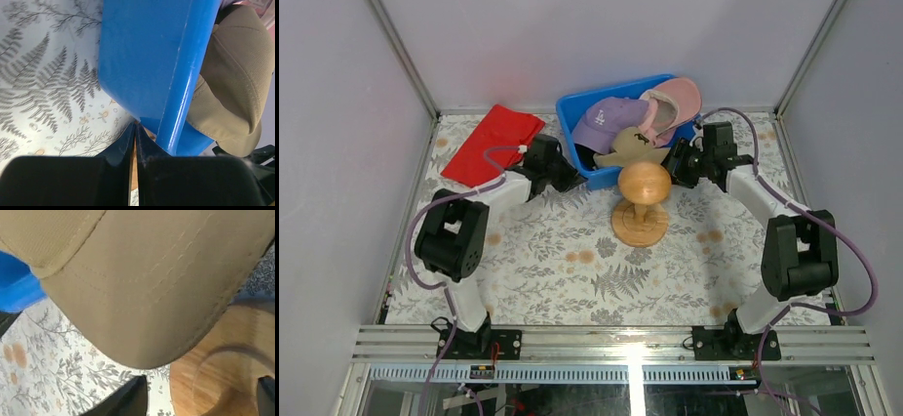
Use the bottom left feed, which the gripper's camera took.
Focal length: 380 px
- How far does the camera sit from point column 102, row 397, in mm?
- 438 millimetres
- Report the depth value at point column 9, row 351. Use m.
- 0.605 metres
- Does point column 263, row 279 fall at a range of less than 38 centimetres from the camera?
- Yes
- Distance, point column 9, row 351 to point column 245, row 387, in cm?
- 44.3 centimetres
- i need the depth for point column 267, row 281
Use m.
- 0.253 metres
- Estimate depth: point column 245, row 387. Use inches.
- 9.8 inches
